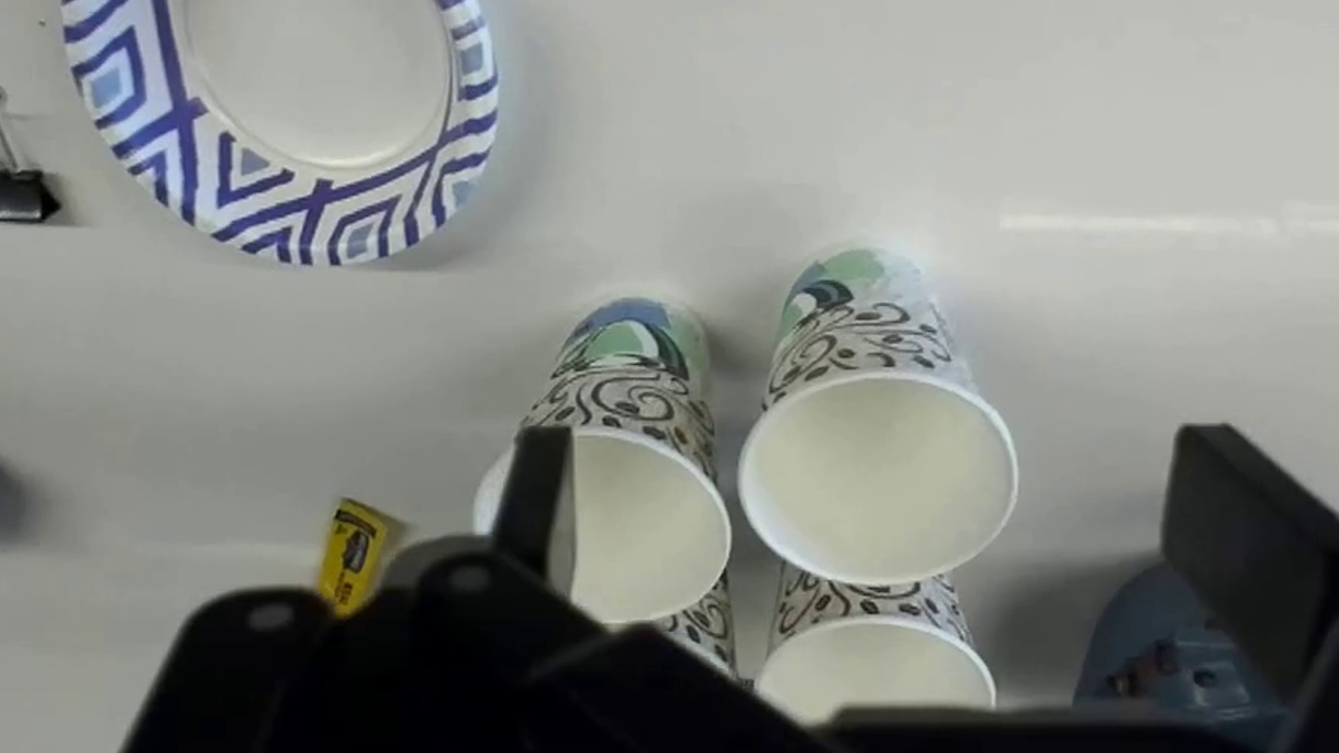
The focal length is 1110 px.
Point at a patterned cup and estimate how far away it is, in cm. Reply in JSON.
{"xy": [867, 640], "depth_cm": 39.2}
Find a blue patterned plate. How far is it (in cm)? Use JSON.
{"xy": [308, 208], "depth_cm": 42.7}
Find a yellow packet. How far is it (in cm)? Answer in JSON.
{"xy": [362, 534], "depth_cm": 53.1}
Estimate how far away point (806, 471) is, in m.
0.370
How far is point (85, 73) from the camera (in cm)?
38.9
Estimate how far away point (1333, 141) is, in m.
0.396
